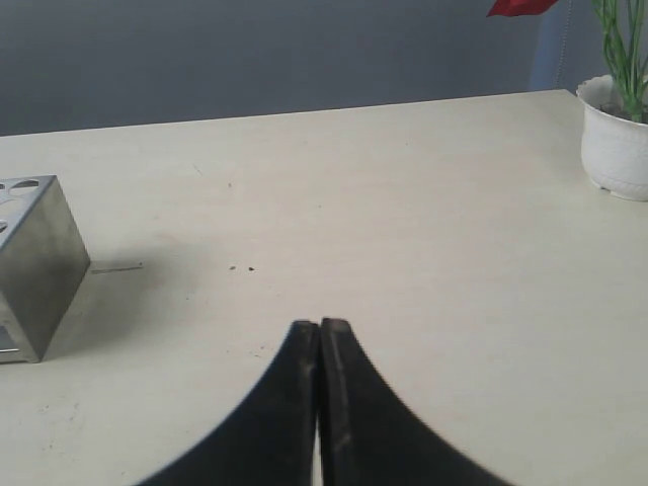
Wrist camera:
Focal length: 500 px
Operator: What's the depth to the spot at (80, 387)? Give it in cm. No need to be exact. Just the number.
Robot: 32
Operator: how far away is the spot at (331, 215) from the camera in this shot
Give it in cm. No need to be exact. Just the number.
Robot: 47
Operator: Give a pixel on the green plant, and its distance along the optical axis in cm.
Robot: (616, 147), 45cm
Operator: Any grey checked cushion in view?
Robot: no
